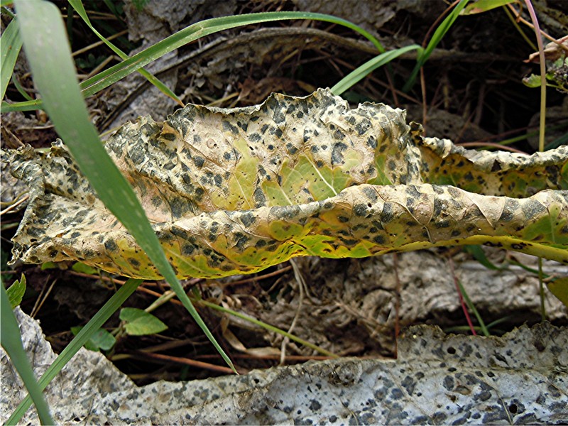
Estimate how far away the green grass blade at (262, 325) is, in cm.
42.0
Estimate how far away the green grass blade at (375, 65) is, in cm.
46.0
